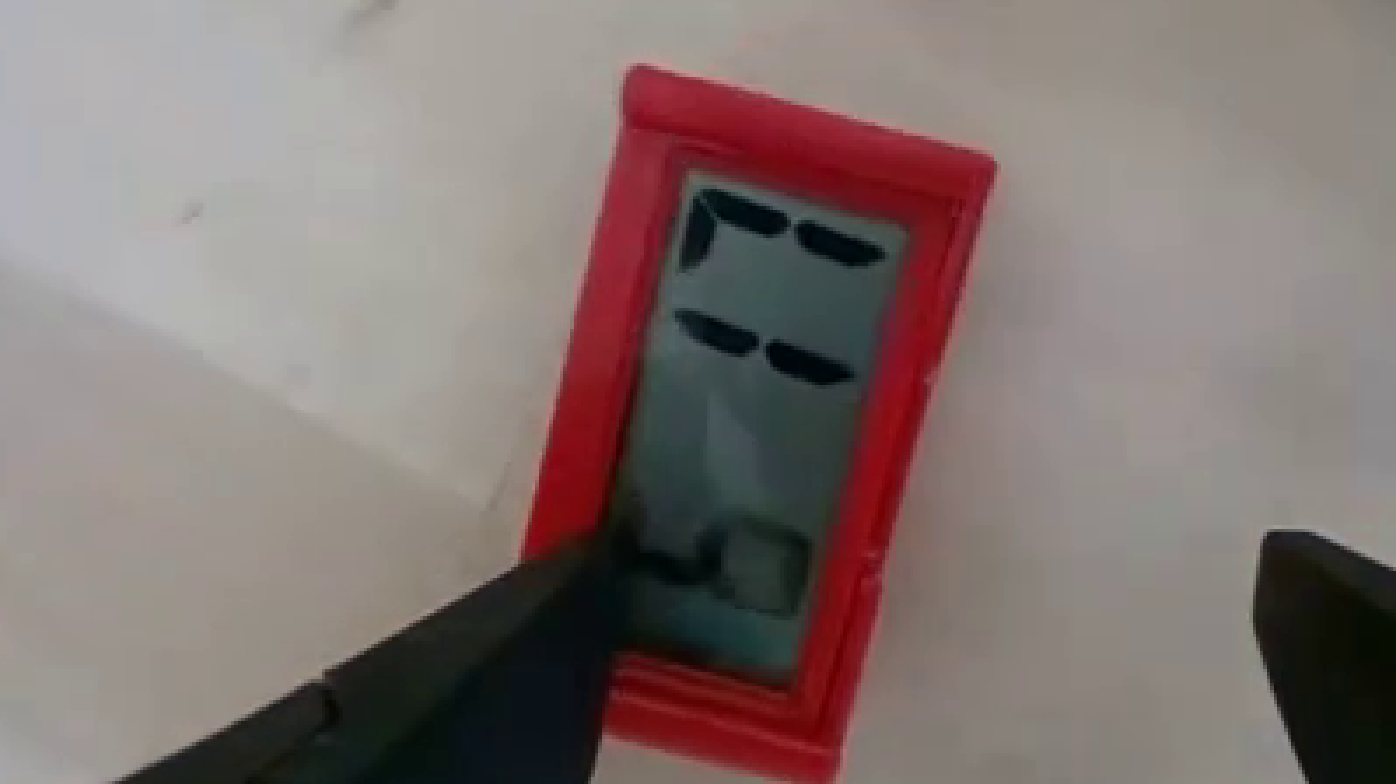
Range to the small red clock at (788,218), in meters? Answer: Around 0.103m
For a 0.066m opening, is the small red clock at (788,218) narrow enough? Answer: Yes
